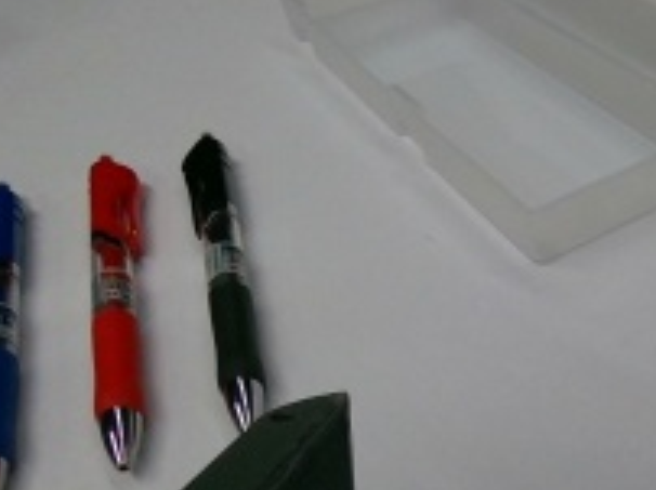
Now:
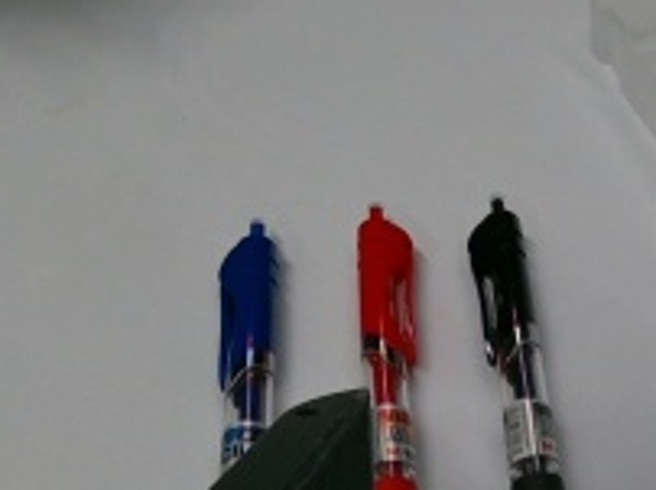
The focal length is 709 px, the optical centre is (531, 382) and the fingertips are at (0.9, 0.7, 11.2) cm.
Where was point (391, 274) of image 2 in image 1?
[117, 196]
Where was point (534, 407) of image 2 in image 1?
[225, 247]
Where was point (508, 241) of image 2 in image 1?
[213, 156]
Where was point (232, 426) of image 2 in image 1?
out of view
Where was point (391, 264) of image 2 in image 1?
[117, 190]
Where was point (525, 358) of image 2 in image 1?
[222, 223]
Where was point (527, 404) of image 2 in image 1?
[219, 245]
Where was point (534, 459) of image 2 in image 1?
[222, 276]
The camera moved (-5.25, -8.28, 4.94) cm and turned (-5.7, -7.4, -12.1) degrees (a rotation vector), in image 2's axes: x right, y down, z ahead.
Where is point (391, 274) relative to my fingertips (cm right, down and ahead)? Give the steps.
Same point in image 1: (117, 196)
Lens distortion: small
With the camera's turn undone = (117, 196) rotated by (5.7, 7.4, 12.1) degrees = (272, 60)
Disparity in y = 60 - 274 = -214 px
Pixels from centre = 60 - 382 = -322 px
Depth = (focal length * move down - pixels from centre * move ahead) / disparity = (709 * (-8.28) - (-322) * 4.94) / (-214) = (-5870.52 - (-1590.68)) / (-214) = -4279.84 / (-214) = 20.0 cm
Right of the camera = (x - centre x) * depth / focal length = (391 - 531) * 20.0 / 709 = -3.9 cm
Down from the camera = (y - centre y) * depth / focal length = (274 - 382) * 20.0 / 709 = -3.0 cm
From the fingertips = (right, down, depth) - fingertips = (-3.9, -3.0, 20.0) - (0.9, 0.7, 11.2) = (-4.8, -3.7, 8.8) cm
Would the fingertips close on that exact spot? no
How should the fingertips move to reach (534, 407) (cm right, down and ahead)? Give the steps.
Same point in image 1: (225, 247)
Lens distortion: small
With the camera's turn undone = (225, 247) rotated by (5.7, 7.4, 12.1) degrees = (362, 129)
Disparity in y = 129 - 407 = -278 px
Pixels from centre = 129 - 382 = -253 px
Depth = (focal length * move down - pixels from centre * move ahead) / disparity = (709 * (-8.28) - (-253) * 4.94) / (-278) = (-5870.52 - (-1249.82)) / (-278) = -4620.7 / (-278) = 16.6 cm
Right of the camera = (x - centre x) * depth / focal length = (534 - 531) * 16.6 / 709 = 0.1 cm
Down from the camera = (y - centre y) * depth / focal length = (407 - 382) * 16.6 / 709 = 0.6 cm
From the fingertips = (right, down, depth) - fingertips = (0.1, 0.6, 16.6) - (0.9, 0.7, 11.2) = (-0.8, -0.1, 5.4) cm
Would the fingertips close on that exact spot? no
